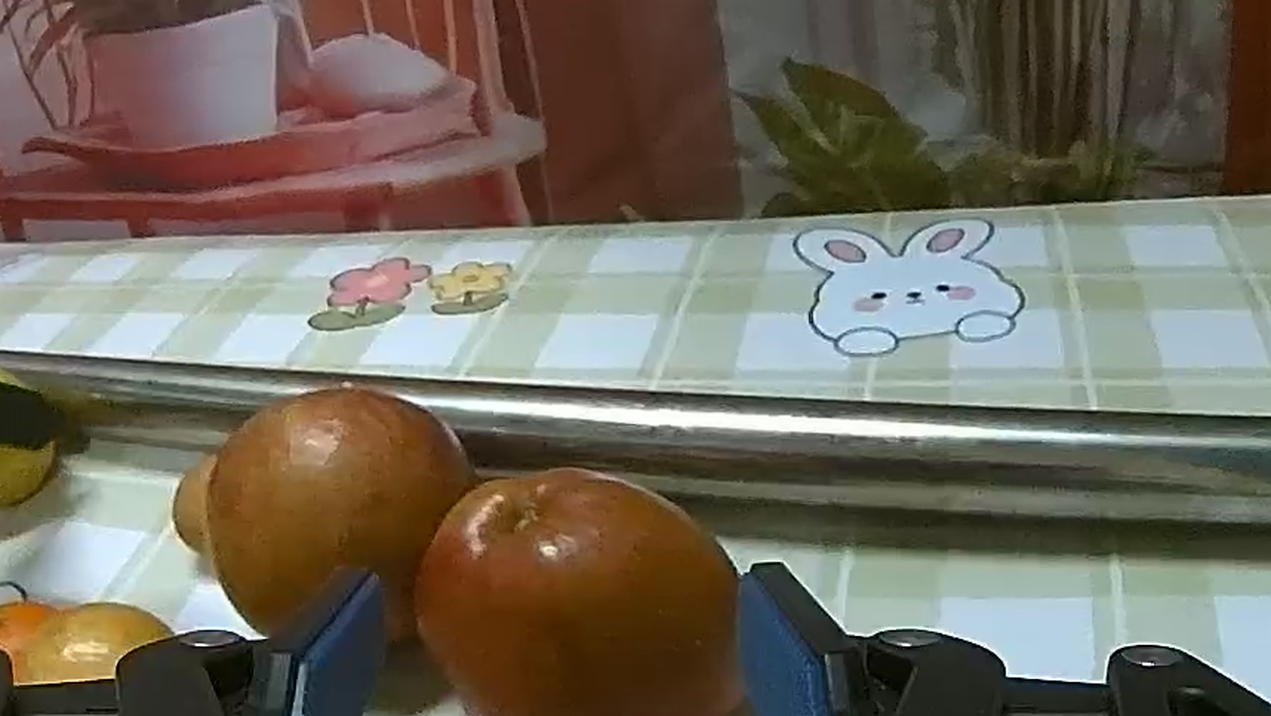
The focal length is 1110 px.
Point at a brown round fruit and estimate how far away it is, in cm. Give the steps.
Position in the image: (575, 605)
Edge pixels: (457, 696), (714, 540)
Size in the image = sqrt((714 - 457)**2 + (696 - 540)**2) = 301 px
Physical size ~ 6.0 cm
Distance from the camera = focal length * physical size / size in the image = 1110 * 6.0 / 301 = 22.1 cm
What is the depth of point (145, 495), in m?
0.34
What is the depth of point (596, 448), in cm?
28.7
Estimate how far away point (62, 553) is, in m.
0.32
